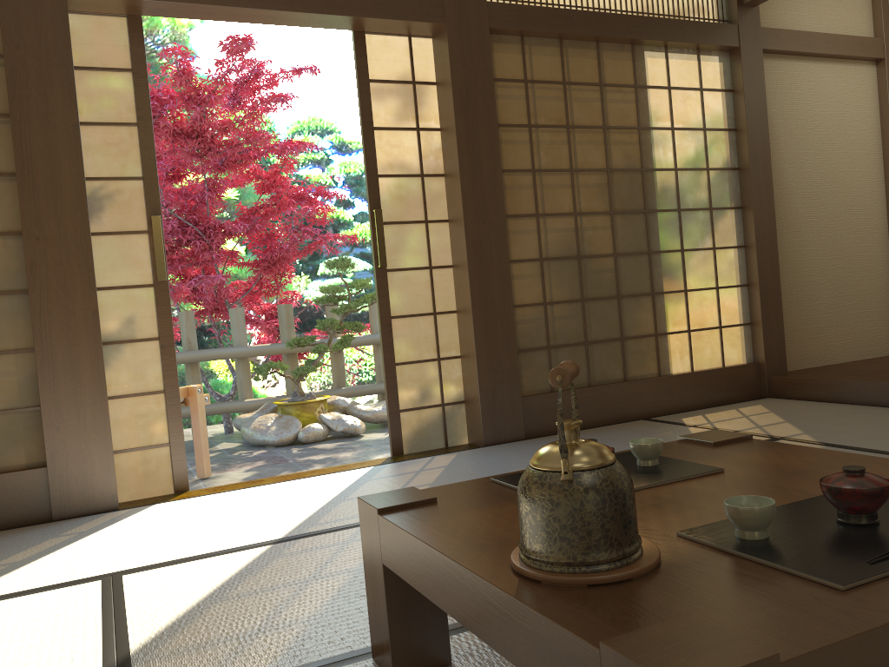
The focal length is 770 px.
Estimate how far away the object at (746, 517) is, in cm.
116.8
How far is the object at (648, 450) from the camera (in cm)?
171.9
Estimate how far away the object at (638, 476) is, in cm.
166.7
